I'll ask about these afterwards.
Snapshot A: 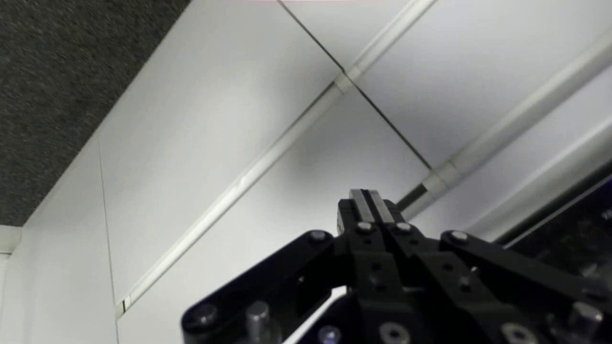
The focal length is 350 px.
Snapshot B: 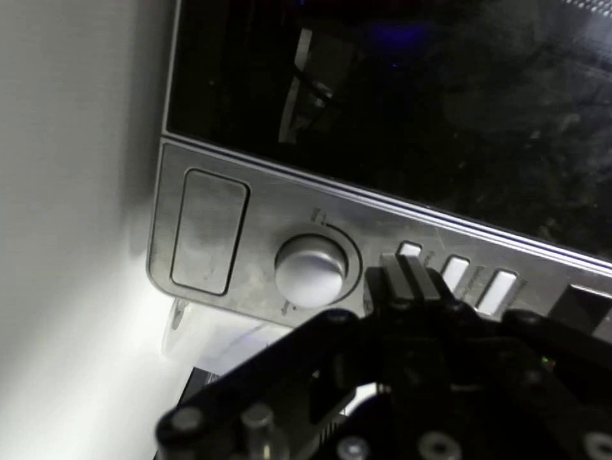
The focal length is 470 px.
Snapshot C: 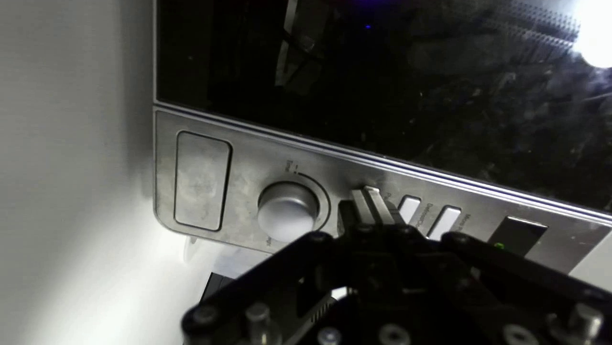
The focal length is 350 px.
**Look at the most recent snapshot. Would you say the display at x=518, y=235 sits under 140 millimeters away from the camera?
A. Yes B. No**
B.

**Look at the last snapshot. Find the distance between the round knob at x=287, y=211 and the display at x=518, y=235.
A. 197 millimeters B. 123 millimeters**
B.

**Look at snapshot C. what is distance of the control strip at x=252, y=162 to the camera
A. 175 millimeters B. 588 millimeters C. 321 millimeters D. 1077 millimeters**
A.

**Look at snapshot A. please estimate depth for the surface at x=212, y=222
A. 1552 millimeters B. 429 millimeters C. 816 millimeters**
B.

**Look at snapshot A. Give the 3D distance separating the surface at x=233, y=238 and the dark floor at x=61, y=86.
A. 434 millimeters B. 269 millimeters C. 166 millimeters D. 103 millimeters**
A.

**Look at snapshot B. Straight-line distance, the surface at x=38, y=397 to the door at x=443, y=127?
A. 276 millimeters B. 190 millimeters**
B.

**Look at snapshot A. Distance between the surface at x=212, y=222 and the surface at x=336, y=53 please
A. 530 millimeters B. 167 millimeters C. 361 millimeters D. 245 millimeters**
D.

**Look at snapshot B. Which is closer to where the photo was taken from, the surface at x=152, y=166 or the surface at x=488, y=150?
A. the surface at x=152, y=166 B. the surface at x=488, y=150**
B.

